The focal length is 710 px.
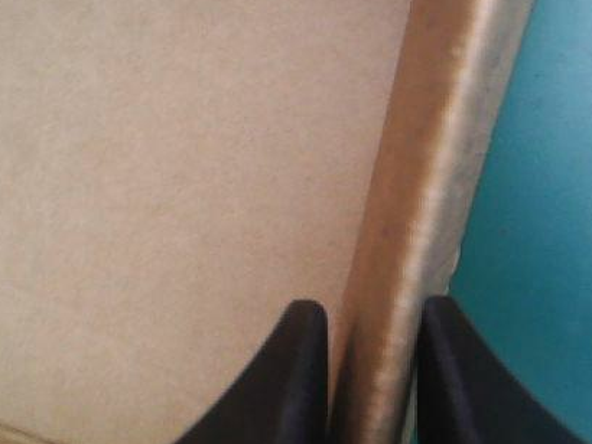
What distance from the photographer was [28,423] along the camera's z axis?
0.212 m

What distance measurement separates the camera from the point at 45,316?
0.688 ft

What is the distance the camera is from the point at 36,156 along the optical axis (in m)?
0.207

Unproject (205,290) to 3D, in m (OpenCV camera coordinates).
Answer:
(-0.024, 0.018, 0.193)

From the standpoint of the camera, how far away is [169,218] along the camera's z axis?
0.195 m

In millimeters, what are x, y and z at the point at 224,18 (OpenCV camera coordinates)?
(-18, -53, 183)

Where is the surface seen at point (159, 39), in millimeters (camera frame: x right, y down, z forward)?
(-36, -48, 190)

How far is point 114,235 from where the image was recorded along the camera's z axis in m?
0.200

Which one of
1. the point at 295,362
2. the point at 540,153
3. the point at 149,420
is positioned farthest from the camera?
the point at 149,420

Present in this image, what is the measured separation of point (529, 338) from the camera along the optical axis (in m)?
0.174

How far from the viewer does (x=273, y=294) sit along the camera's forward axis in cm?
18.8

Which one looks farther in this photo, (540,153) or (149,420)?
(149,420)

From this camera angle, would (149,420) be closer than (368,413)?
No

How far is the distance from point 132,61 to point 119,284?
0.061 metres

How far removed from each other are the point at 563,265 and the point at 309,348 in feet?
0.305

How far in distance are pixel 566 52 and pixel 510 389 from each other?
0.346 feet

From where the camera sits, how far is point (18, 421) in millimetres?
214

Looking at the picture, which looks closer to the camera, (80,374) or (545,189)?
(545,189)

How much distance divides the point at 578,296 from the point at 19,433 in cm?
15.6

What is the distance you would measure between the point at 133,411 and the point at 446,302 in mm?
115

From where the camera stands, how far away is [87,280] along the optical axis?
20.4cm

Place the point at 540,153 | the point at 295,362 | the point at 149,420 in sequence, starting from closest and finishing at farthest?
the point at 295,362 < the point at 540,153 < the point at 149,420

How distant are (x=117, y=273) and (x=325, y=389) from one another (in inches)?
4.06
